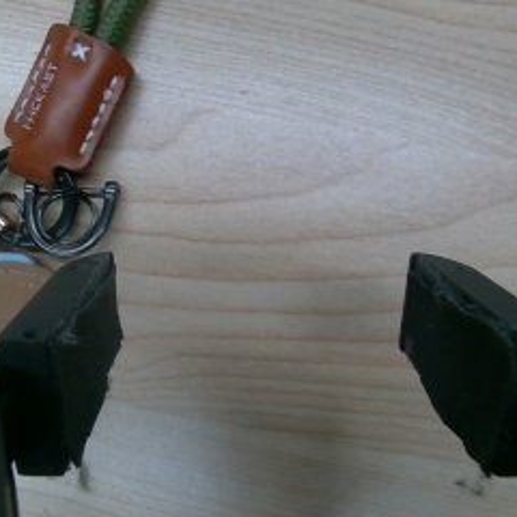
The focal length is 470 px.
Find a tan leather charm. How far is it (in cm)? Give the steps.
Position in the image: (80, 78)
Edges: (30, 180), (96, 40)
Apparent size = √((96 − 30)² + (180 − 40)²) = 155 px
Real size ≈ 3.9 cm
Distance = focal length × real size ÷ apparent size = 470 × 3.9 ÷ 155 = 11.8 cm
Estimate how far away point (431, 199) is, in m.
0.127
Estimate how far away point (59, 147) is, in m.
0.118
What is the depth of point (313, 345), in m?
0.131
